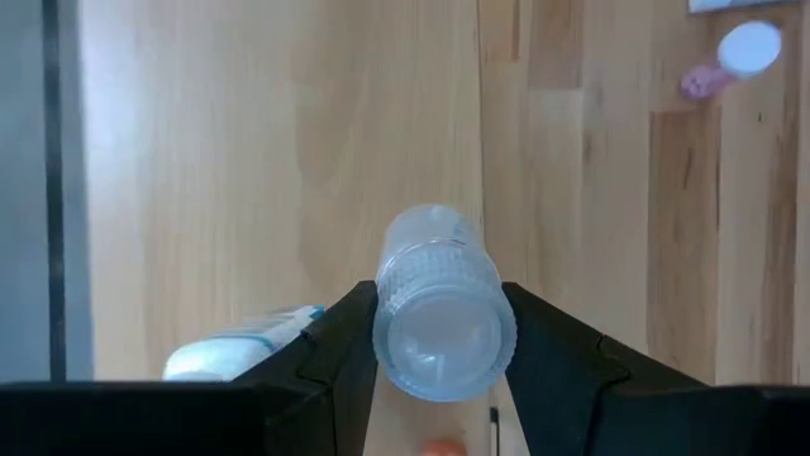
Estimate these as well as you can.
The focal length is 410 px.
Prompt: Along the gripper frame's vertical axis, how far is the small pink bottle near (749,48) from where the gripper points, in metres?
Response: 0.073 metres up

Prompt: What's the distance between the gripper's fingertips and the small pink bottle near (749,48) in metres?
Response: about 0.233 metres

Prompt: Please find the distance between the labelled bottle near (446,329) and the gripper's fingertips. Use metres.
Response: about 0.021 metres

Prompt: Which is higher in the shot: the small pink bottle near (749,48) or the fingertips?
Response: the small pink bottle near (749,48)

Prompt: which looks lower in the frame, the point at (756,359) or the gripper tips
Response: the point at (756,359)

